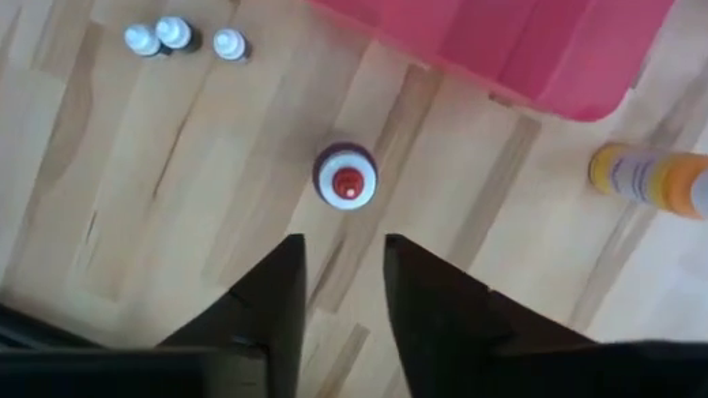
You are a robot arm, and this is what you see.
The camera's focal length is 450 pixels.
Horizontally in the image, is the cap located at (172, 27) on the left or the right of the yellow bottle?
left
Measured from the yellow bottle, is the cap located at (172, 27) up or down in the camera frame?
up
